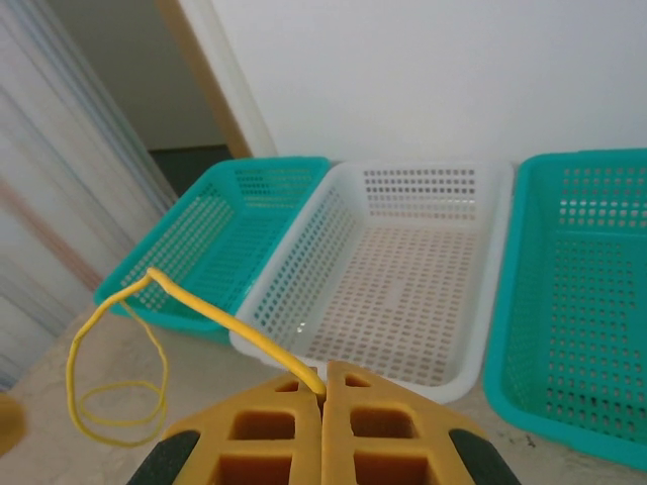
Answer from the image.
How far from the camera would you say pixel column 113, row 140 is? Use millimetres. about 832 mm
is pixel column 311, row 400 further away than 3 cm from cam yep
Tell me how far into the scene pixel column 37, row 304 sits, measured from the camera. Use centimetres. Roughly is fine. about 73 cm
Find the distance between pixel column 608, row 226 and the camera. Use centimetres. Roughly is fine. about 50 cm
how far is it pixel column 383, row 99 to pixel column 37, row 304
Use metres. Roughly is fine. about 0.72 m
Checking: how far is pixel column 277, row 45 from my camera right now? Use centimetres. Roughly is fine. about 65 cm
